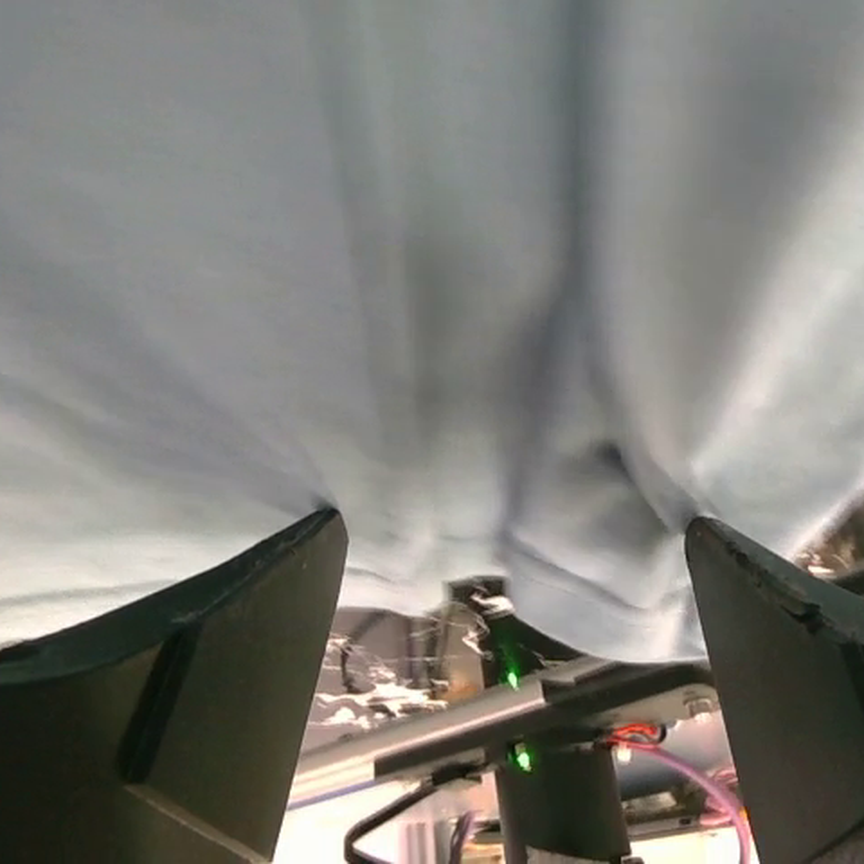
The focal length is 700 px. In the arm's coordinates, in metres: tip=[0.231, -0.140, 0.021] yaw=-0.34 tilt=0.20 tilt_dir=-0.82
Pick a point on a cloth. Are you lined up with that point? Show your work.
Cloth: pixel (530, 283)
Where the gripper would land: (511, 514)
Gap right in the image ≈ 0.003 m
Gap up in the image ≈ 0.060 m
Image right, in the arm's axes = (cos(yaw), sin(yaw)) = (cos(-0.34), sin(-0.34)) = (0.943, -0.333)
Image up, in the arm's axes = (-sin(yaw), cos(yaw)) = (0.333, 0.943)
Move = gap right · image right + gap up · image up = 0.003 · (0.943, -0.333) + 0.060 · (0.333, 0.943) = (0.023, 0.056) m
Goal = tip + move = (0.231, -0.140) + (0.023, 0.056) = (0.254, -0.084) m
Distance to move = √(0.023² + 0.056²) = 0.061 m
Lined up (within 0.02 m)? 0.061 ≥ 0.02, so no
